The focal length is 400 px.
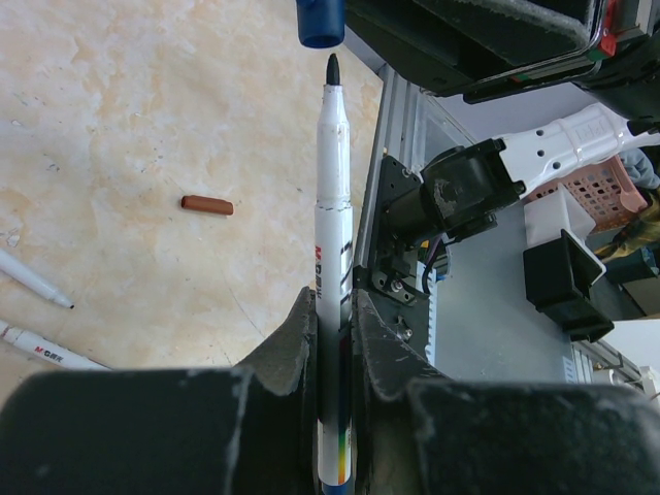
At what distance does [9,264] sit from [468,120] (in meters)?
0.705

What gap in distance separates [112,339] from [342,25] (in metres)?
0.253

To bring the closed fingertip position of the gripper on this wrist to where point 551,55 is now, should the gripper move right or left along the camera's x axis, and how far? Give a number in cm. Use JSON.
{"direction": "right", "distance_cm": 5.8}

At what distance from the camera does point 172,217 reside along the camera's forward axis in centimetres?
32.0

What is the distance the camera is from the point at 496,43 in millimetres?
108

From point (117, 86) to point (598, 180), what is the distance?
773 mm

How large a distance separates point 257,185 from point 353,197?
130 millimetres

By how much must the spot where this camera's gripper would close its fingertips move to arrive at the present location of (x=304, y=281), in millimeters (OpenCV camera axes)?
(-30, 12, 236)

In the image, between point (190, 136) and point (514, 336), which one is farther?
point (514, 336)

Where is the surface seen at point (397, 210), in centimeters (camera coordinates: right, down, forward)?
(7.2, -4.3, 46.4)

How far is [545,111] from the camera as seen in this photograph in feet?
2.270

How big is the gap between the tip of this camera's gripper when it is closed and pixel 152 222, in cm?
21.5

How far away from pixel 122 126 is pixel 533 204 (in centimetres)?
72.6

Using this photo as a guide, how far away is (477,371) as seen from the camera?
20.34 inches

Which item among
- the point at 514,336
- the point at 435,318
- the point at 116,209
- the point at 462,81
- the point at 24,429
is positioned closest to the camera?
the point at 24,429

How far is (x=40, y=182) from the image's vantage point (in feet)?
0.873

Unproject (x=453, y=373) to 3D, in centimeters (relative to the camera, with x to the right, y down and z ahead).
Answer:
(14.2, 15.1, 48.3)

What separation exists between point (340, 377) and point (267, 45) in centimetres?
45.3

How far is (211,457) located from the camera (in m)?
0.033

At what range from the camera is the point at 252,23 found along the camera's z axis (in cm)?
46.1

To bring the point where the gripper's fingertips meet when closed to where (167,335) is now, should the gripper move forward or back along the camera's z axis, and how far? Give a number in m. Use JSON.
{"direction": "forward", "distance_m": 0.138}

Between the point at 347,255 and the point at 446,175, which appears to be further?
the point at 446,175

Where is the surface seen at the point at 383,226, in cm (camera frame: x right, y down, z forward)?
(5.6, -2.5, 47.2)

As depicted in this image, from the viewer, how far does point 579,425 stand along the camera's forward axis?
0.031 m

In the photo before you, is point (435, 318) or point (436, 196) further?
point (435, 318)

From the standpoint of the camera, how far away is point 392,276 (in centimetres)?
45.2

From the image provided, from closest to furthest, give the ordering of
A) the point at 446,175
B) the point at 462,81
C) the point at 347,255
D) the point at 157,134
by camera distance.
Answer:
the point at 347,255 < the point at 462,81 < the point at 157,134 < the point at 446,175
